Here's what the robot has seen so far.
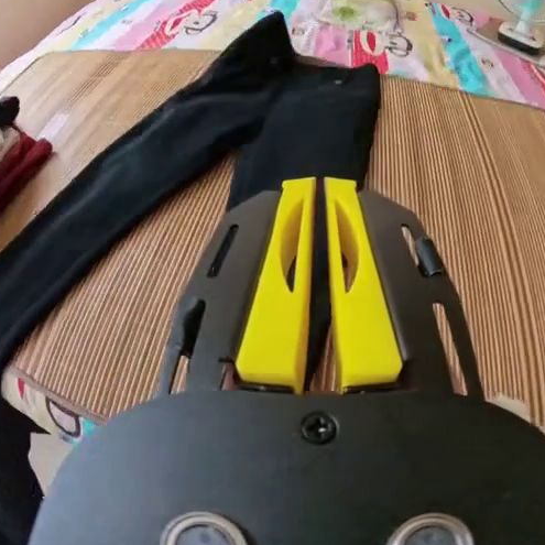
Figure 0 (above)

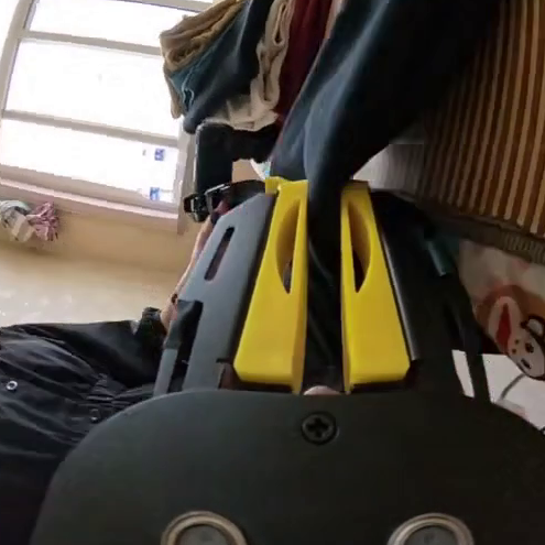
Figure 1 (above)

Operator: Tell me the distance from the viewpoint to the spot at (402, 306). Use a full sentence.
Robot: From the lens, the spot at (402, 306) is about 7 cm away.
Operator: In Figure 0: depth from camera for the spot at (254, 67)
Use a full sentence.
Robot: The depth at the spot at (254, 67) is 54 cm.
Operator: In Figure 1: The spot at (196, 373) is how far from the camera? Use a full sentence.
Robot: In camera coordinates, the spot at (196, 373) has a depth of 7 cm.
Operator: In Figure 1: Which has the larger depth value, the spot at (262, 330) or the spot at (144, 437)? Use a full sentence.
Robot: Between the spot at (262, 330) and the spot at (144, 437), the one lying at greater depth is the spot at (262, 330).
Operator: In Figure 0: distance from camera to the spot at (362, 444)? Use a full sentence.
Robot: From the lens, the spot at (362, 444) is about 5 cm away.
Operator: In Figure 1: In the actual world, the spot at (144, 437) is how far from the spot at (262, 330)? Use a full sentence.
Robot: The distance separating the spot at (144, 437) and the spot at (262, 330) is roughly 3 cm.
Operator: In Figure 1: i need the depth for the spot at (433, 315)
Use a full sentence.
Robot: The estimated depth of the spot at (433, 315) from the camera is 7 cm.
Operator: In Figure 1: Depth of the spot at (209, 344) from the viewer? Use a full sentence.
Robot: The spot at (209, 344) sits 7 cm from the camera.
